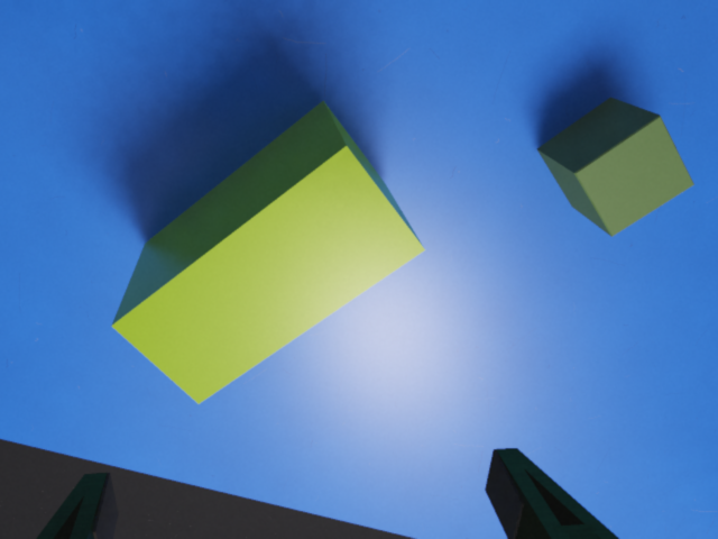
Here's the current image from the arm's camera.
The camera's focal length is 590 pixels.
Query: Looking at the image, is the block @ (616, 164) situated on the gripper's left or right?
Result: Going by the photo, right.
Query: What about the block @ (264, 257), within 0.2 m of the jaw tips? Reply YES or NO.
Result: YES
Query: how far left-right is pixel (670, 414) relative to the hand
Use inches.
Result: My estimate is 8.9 in right.
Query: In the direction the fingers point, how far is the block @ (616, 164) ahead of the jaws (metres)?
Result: About 0.118 m.
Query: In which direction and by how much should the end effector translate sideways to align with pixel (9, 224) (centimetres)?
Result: It comes to 11.8 cm left.
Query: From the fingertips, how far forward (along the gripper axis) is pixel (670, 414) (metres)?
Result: Pixel (670, 414): 0.148 m.
